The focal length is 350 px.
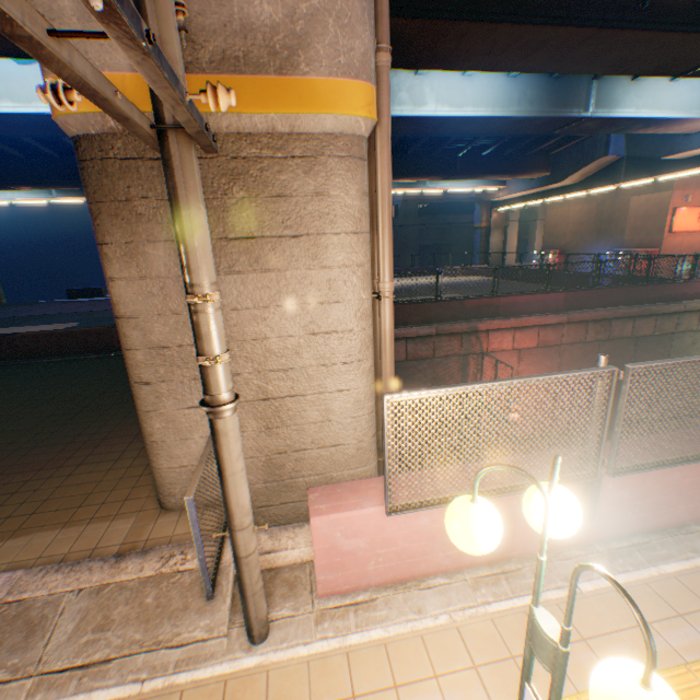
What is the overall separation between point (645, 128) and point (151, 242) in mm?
21101

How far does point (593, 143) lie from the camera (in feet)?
70.9

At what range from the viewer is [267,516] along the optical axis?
493 centimetres

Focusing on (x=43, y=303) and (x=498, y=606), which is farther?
(x=43, y=303)

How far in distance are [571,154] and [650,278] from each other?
1112 cm

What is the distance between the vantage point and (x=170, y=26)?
1.93 meters

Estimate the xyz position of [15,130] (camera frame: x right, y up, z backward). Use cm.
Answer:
(-1147, 753, -1202)

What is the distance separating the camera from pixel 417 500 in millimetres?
3201

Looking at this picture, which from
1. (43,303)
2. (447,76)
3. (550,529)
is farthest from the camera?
(43,303)

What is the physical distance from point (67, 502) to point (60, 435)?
258 cm

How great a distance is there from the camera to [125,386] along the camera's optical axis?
930cm

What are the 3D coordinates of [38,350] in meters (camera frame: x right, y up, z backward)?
(-10.88, -0.02, -12.24)

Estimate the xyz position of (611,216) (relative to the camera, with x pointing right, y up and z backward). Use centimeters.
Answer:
(2092, 1070, -2795)

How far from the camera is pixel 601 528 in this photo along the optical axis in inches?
157

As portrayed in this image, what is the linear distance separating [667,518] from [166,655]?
18.2 feet

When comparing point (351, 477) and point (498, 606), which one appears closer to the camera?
point (498, 606)

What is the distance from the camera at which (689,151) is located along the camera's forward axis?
54.5 feet

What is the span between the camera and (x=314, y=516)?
330 centimetres

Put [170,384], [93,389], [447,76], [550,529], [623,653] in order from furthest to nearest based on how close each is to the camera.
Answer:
[447,76] > [93,389] > [170,384] > [623,653] > [550,529]

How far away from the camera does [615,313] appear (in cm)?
1555

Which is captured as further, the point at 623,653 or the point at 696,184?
the point at 696,184

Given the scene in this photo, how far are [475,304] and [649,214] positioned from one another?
2081cm

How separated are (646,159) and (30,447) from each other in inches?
1159
